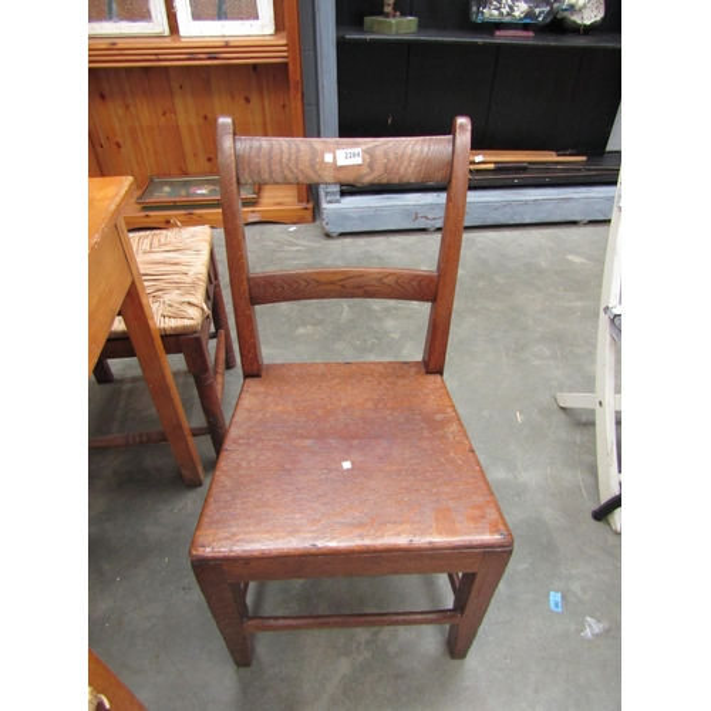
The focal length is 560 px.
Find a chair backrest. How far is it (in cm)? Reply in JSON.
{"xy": [343, 171], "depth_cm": 87.7}
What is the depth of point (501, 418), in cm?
145.7
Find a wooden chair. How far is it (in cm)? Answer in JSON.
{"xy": [344, 421], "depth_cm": 91.6}
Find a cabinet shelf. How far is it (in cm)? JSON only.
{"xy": [487, 37], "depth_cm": 216.5}
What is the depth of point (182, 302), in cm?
109.6
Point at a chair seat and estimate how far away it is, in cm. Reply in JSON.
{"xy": [347, 471], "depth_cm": 83.3}
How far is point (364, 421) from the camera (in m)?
0.917
